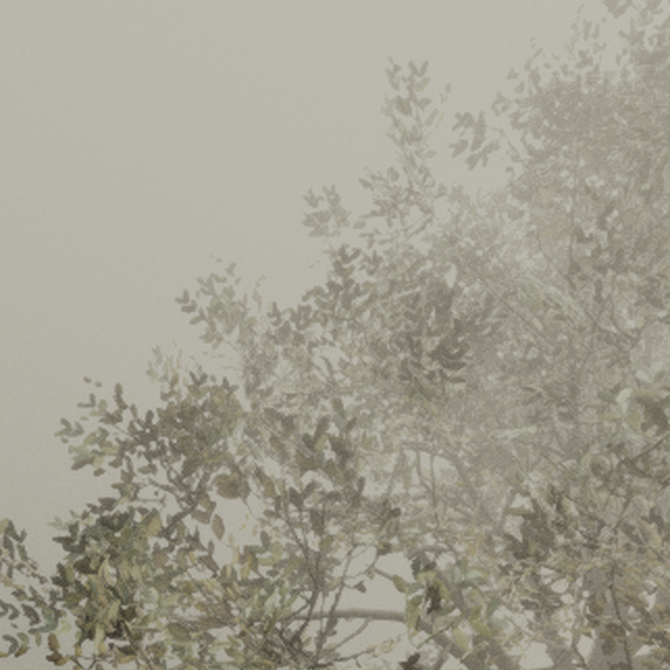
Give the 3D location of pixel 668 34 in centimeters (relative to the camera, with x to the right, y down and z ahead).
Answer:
(349, -303, 786)

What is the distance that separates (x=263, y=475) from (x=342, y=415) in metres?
1.14

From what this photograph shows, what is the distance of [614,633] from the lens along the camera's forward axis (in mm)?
5390

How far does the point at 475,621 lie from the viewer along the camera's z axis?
490 cm

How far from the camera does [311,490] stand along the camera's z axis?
714 cm

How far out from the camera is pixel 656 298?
7.19 m

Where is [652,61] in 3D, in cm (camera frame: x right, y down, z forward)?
(348, -288, 817)

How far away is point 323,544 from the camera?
6987 mm

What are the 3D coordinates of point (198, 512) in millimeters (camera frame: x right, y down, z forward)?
(-1509, 2008, 7029)

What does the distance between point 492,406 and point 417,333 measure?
3.42 metres

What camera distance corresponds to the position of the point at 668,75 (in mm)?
8305

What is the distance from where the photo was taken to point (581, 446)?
30.0 feet

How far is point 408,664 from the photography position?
525cm

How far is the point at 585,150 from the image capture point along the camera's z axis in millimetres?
8725
